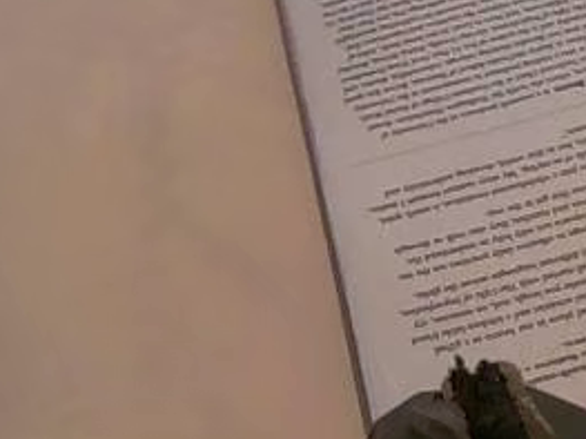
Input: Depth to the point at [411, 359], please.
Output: Approximately 23 cm.
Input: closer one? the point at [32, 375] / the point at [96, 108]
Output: The point at [32, 375].
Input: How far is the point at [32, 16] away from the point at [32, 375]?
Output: Approximately 13 cm.
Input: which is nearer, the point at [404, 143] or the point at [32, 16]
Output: The point at [404, 143].
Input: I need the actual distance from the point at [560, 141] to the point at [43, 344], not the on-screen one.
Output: Approximately 16 cm.
